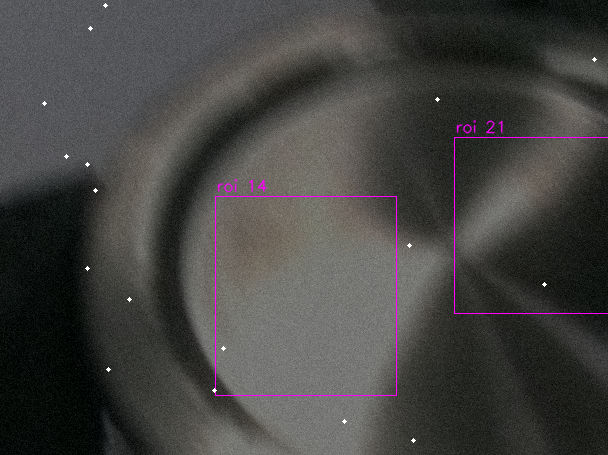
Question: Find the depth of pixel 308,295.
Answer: 8.6 centimetres

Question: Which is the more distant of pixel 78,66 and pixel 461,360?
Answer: pixel 78,66

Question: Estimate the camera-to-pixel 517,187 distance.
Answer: 9.2 centimetres

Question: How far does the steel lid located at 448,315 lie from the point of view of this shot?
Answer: 8.3 centimetres

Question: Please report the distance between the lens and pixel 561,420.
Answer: 7.6 centimetres

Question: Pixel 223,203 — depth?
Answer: 9.3 centimetres

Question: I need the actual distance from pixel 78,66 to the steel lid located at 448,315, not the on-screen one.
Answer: 27.5 centimetres

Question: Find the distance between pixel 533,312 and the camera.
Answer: 8.3 centimetres

